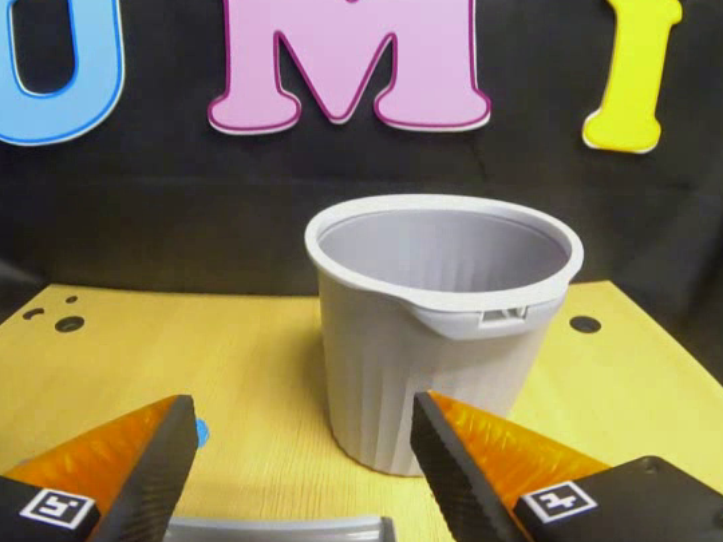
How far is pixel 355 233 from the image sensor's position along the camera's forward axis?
0.399m

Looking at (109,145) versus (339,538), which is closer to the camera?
(339,538)

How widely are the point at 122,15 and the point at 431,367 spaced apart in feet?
1.843

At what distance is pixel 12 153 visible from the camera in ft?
1.528

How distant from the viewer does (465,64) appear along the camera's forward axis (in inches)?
18.29

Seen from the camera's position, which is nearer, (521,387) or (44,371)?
(521,387)

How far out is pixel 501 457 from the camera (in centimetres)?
10.8

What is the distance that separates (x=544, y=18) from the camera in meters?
0.430

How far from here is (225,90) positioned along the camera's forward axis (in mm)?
464

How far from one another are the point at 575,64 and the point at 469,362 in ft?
1.568

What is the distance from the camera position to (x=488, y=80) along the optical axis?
1.574 ft

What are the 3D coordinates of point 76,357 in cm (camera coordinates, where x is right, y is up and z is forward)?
(-40.1, -15.9, 51.0)

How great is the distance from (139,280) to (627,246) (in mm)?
823

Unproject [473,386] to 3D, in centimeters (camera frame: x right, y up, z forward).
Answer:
(8.0, -9.3, 28.6)

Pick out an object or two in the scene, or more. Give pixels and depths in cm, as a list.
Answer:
- bin [439, 327]: 24.1 cm

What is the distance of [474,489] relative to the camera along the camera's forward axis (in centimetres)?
9.4

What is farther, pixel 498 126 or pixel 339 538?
pixel 498 126

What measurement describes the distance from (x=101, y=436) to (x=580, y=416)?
18.37 inches
